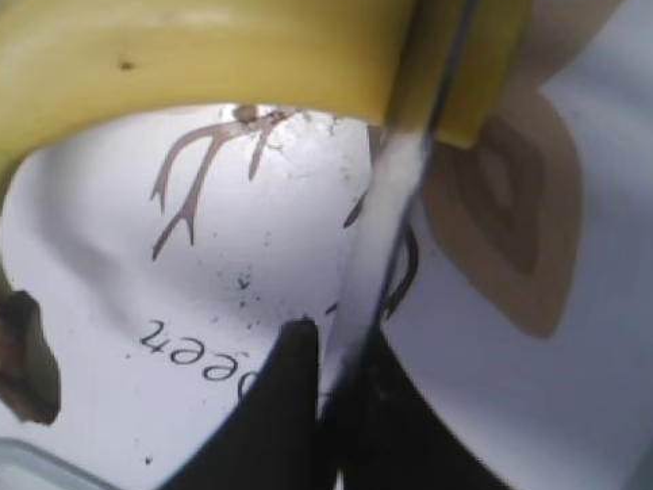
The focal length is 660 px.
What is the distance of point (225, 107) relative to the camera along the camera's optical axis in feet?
0.506

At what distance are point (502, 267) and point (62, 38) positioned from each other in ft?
0.357

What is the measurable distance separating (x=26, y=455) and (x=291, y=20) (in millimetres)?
141

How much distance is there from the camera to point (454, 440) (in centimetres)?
8.3

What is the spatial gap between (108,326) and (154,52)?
0.264 ft

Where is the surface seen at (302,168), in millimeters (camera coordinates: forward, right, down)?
(157, -6, -18)

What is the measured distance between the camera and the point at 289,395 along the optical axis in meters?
0.092

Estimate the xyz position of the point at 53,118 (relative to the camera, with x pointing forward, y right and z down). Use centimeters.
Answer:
(13.0, -5.4, -2.5)

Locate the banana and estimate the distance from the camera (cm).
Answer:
(194,29), 11.8 cm

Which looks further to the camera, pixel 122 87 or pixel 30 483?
pixel 30 483

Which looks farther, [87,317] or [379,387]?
[87,317]

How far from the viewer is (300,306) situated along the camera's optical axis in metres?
0.167

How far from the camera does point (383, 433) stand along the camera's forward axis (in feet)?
0.276

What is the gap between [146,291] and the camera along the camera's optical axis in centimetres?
16.9

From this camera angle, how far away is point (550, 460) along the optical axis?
175mm

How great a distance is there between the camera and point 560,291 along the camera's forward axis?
16.2cm

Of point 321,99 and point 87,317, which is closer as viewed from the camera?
point 321,99

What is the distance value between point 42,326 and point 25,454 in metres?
0.038
